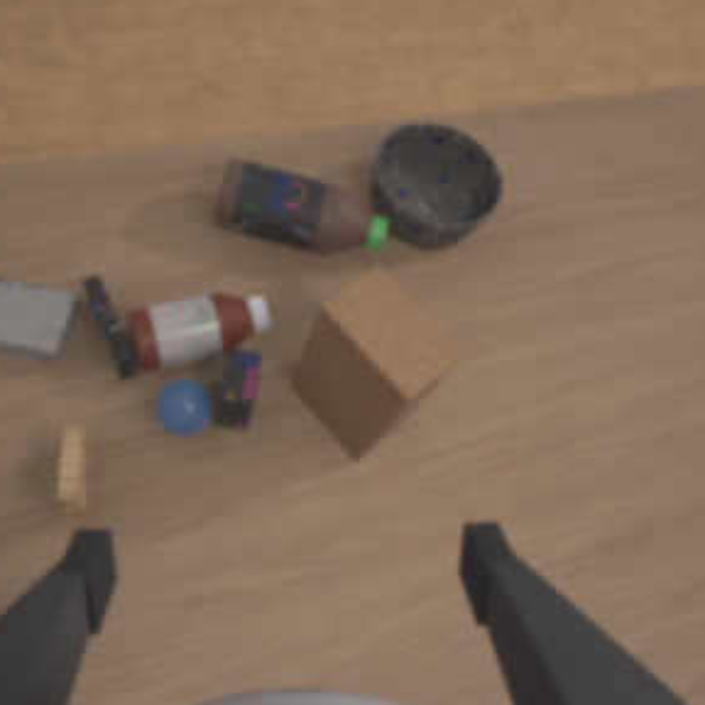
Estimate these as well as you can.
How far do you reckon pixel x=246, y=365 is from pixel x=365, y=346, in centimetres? 10.7
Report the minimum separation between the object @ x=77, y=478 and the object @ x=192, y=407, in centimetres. 5.1
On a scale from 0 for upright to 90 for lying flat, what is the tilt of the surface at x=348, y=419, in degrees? 0
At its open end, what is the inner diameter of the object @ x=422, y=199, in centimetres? 12.1
